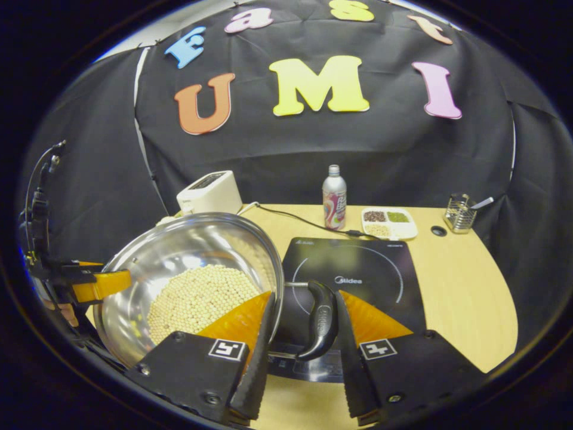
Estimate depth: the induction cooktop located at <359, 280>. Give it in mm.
Close to 311 mm.

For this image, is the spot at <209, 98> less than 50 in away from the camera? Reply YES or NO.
YES.

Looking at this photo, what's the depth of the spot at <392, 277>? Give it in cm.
Maybe 29.8 cm.

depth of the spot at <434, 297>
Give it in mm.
Somewhere near 258 mm.

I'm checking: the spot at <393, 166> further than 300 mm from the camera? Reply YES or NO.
YES.

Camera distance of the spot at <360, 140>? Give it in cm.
Close to 63.3 cm.

